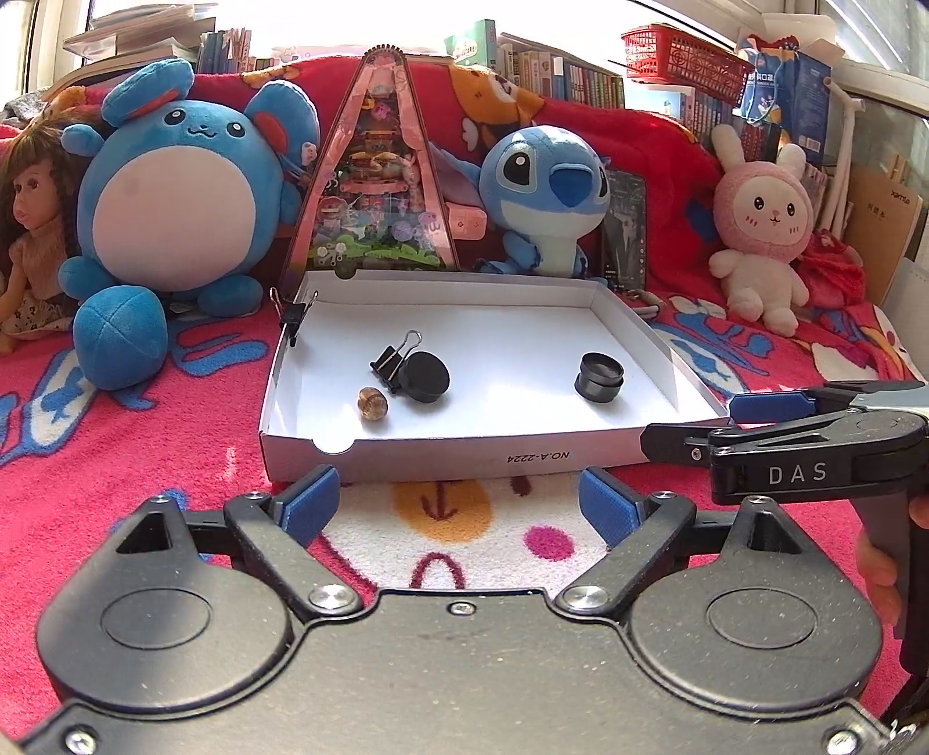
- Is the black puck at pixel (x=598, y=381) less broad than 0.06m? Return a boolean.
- true
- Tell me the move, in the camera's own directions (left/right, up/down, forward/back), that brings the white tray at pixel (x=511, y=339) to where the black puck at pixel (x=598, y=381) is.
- right: 0.056m / down: 0.034m / back: 0.073m
